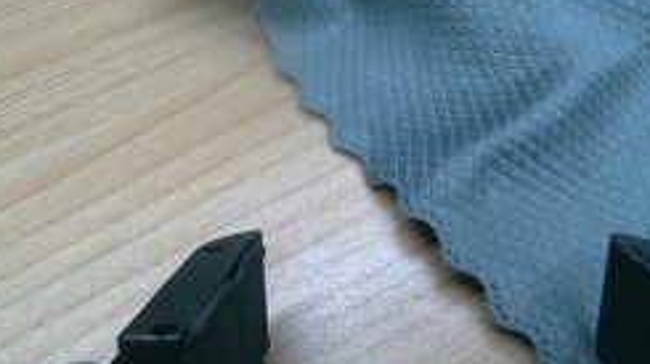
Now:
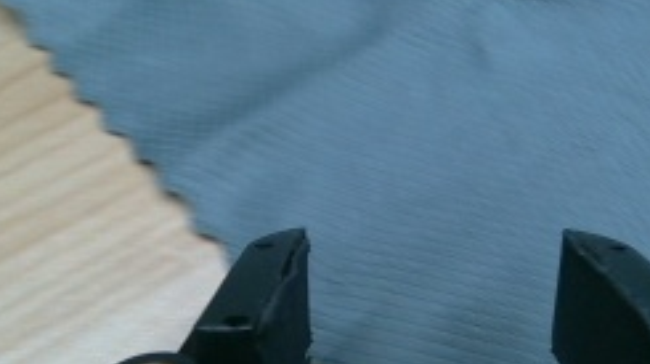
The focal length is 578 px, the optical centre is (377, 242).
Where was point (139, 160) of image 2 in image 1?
[373, 185]
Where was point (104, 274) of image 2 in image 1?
[341, 317]
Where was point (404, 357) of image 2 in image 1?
out of view
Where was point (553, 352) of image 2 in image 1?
on the gripper
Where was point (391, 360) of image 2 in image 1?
out of view
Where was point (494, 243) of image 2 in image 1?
out of view
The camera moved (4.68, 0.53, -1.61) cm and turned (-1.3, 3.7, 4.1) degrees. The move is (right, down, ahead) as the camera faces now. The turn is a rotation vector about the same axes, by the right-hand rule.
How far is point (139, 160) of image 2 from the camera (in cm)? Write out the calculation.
Match in image 1: (373, 185)
Lens distortion: small
With the camera's turn undone = (373, 185) rotated by (1.3, -3.7, -4.1) degrees = (331, 173)
Disparity in x = 331 - 139 = 192 px
Pixels from centre = 331 - 377 = -46 px
Depth = (focal length * move right - pixels from centre * move ahead) / disparity = (578 * 4.68 - (-46) * (-1.61)) / 192 = (2705.04 - 74.06) / 192 = 2630.98 / 192 = 13.7 cm
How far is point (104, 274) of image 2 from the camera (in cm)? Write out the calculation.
Match in image 1: (341, 317)
Lens distortion: small
With the camera's turn undone = (341, 317) rotated by (1.3, -3.7, -4.1) degrees = (309, 308)
Disparity in x = 309 - 104 = 205 px
Pixels from centre = 309 - 377 = -68 px
Depth = (focal length * move right - pixels from centre * move ahead) / disparity = (578 * 4.68 - (-68) * (-1.61)) / 205 = (2705.04 - 109.48) / 205 = 2595.56 / 205 = 12.7 cm
